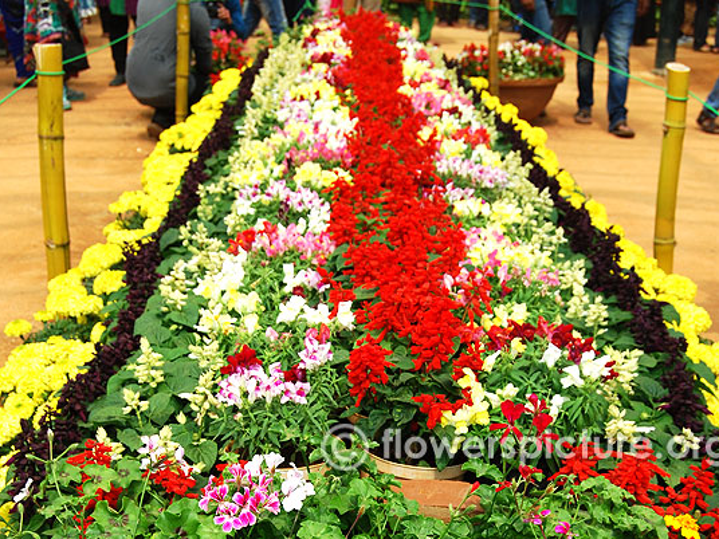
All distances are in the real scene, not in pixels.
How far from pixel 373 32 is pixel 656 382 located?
5902mm

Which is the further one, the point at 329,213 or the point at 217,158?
the point at 217,158

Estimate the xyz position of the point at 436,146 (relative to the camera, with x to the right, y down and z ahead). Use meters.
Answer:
(0.44, -0.70, 5.05)

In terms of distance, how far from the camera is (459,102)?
623 centimetres

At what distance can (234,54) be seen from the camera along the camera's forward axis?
320 inches

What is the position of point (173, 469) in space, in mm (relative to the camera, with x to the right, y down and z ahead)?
(-484, 522, 2311)

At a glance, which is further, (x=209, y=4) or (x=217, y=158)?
(x=209, y=4)

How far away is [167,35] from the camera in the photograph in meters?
7.14

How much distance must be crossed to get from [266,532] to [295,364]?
78 cm

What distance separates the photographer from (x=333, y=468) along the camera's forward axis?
248cm

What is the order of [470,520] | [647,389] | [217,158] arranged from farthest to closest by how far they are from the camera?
[217,158], [647,389], [470,520]

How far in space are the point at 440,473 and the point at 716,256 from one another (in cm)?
373

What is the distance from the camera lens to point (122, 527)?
6.95ft

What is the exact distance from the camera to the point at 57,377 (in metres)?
3.05

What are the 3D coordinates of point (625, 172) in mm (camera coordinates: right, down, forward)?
(2235, -816, 7456)

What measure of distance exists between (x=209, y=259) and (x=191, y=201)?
2.82ft

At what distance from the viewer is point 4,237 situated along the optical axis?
559 cm

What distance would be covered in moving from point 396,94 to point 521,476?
13.1ft

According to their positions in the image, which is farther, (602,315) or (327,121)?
(327,121)

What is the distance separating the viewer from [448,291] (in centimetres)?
318

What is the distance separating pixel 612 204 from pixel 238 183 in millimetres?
3281

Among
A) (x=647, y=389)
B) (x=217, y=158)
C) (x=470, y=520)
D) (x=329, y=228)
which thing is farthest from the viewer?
(x=217, y=158)

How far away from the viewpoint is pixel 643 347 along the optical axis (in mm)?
3208
